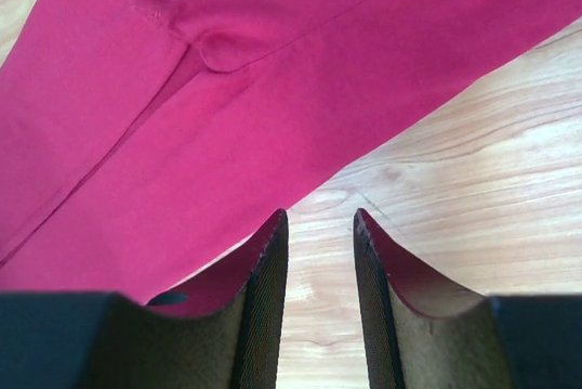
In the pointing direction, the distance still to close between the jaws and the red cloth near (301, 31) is 12.3 cm.
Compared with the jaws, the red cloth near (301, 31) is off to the left.
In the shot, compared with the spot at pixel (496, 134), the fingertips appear lower.
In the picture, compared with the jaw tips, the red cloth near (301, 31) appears higher.
